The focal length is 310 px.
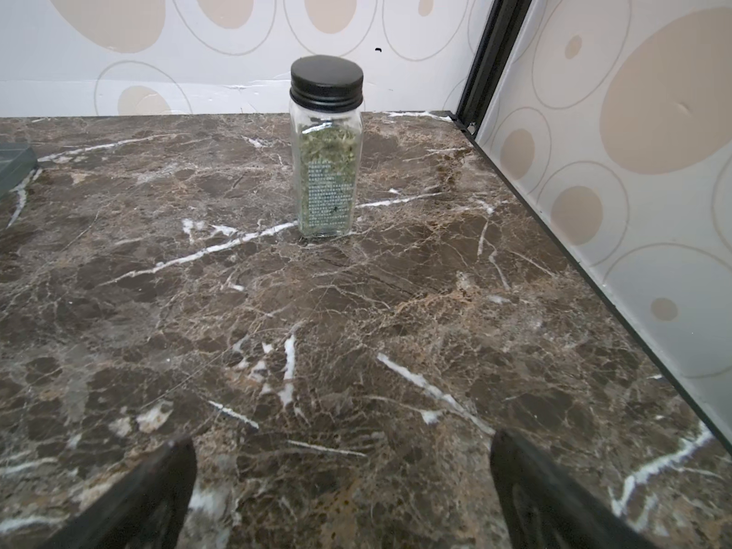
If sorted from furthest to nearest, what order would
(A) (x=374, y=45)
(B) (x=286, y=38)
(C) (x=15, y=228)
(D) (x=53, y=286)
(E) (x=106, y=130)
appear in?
1. (A) (x=374, y=45)
2. (B) (x=286, y=38)
3. (E) (x=106, y=130)
4. (C) (x=15, y=228)
5. (D) (x=53, y=286)

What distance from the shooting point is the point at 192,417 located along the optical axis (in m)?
0.153

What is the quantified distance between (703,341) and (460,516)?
0.245m

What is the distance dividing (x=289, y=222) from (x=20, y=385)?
0.181 meters

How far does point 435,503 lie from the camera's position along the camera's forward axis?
149mm

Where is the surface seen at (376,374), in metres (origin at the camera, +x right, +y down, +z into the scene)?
(0.006, 0.055, 0.182)

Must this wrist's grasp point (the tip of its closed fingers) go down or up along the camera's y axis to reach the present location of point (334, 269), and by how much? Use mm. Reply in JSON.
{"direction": "up", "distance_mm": 53}

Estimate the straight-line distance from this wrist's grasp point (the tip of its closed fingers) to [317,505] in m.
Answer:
0.069

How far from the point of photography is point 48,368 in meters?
0.156

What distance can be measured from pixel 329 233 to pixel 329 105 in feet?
0.294

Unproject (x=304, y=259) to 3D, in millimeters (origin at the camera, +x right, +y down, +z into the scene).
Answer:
(-46, -11, 227)

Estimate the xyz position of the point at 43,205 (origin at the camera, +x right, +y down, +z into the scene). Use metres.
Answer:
(-0.253, -0.051, 0.224)

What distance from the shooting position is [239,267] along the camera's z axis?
21.4cm

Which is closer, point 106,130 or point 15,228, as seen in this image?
point 15,228

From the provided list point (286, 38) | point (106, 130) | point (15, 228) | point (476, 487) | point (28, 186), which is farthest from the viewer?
point (286, 38)

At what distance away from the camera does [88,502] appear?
128 millimetres

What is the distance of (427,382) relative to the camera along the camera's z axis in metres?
0.184

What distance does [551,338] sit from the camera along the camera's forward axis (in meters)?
0.216

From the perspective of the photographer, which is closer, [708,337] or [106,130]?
[708,337]

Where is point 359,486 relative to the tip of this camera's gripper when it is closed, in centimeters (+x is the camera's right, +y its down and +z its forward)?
(0.4, 4.5, 5.3)

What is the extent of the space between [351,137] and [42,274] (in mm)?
218

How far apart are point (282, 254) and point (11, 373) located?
160mm

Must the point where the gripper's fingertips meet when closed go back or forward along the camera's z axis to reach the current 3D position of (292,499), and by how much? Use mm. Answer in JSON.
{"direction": "forward", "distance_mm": 46}

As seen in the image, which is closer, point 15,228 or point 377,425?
point 377,425

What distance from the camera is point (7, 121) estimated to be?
11.06 inches

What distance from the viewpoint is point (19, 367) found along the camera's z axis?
0.505 ft

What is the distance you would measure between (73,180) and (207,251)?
147mm
